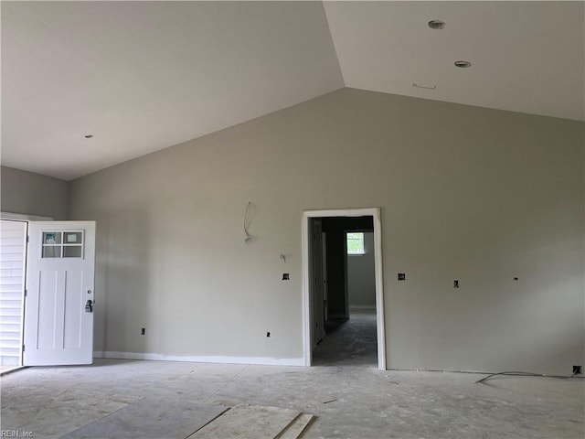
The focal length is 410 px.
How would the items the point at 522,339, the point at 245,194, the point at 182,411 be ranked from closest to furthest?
the point at 182,411
the point at 522,339
the point at 245,194

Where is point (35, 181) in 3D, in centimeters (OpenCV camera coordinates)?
(-365, -54, 586)

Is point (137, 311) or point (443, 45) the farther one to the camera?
point (137, 311)

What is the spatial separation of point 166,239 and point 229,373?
2.15 meters

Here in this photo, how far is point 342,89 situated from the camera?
18.6ft

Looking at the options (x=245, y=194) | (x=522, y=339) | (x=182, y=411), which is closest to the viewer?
(x=182, y=411)

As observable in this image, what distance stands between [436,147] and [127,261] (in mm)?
4675

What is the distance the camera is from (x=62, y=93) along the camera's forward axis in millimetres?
3986

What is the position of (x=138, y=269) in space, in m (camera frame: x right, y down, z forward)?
(-2.28, 0.74, 6.13)

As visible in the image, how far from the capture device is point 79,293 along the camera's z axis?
5766 mm

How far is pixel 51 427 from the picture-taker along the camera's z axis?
351 cm

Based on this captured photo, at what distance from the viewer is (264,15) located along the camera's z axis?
357 centimetres

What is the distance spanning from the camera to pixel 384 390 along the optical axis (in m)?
4.47

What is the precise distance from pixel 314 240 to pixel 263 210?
3.50 feet

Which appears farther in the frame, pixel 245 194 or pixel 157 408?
pixel 245 194

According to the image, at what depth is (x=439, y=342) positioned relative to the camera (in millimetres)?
5176

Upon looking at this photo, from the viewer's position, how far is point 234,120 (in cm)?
580

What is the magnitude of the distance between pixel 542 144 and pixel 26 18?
545 centimetres

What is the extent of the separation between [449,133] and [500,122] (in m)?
0.62

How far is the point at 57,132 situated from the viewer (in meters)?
4.74

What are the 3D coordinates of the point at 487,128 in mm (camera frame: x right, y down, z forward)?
(2477, -1155, 5250)

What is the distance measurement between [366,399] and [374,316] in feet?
19.2

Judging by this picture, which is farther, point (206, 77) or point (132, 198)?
point (132, 198)
